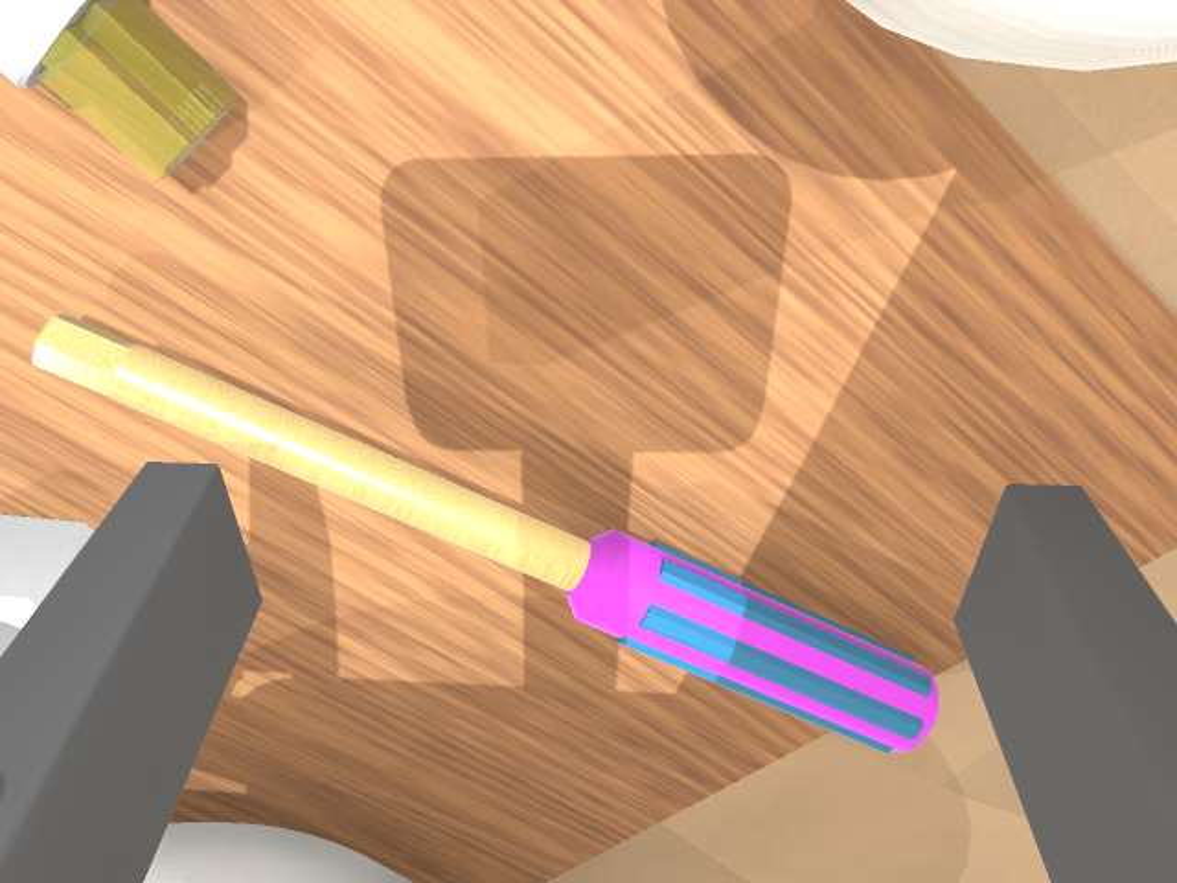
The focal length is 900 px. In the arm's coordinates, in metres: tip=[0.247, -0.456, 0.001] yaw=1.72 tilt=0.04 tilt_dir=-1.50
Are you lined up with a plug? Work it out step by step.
Plug: pixel (116, 74)
Where the gripper would land: (617, 408)
Gap right in the picture ≈ -0.052 m
Gap up in the picture ≈ 0.047 m
Picture right, in the arm's axes = (cos(yaw), sin(yaw)) = (cos(1.72), sin(1.72)) = (-0.149, 0.989)
Picture up, in the arm's axes = (-sin(yaw), cos(yaw)) = (-0.989, -0.149)
Move = gap right × picture right + gap up × picture up = -0.052 × (-0.149, 0.989) + 0.047 × (-0.989, -0.149) = (-0.039, -0.058) m
Target = tip + move = (0.247, -0.456) + (-0.039, -0.058) = (0.208, -0.514) m
Distance to move = √((-0.039)² + (-0.058)²) = 0.070 m
Lined up (within 0.02 m)? 0.070 ≥ 0.02, so no
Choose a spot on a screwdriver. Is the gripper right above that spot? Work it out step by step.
Screwdriver: pixel (594, 574)
Where the gripper would land: (617, 408)
Gap right in the picture ≈ -0.001 m
Gap up in the picture ≈ -0.021 m
Picture right, in the arm's axes = (cos(yaw), sin(yaw)) = (cos(1.72), sin(1.72)) = (-0.149, 0.989)
Picture up, in the arm's axes = (-sin(yaw), cos(yaw)) = (-0.989, -0.149)
Move = gap right × picture right + gap up × picture up = -0.001 × (-0.149, 0.989) + (-0.021) × (-0.989, -0.149) = (0.021, 0.002) m
Target = tip + move = (0.247, -0.456) + (0.021, 0.002) = (0.268, -0.454) m
Distance to move = √(0.021² + 0.002²) = 0.021 m
Lined up (within 0.02 m)? 0.021 ≥ 0.02, so no
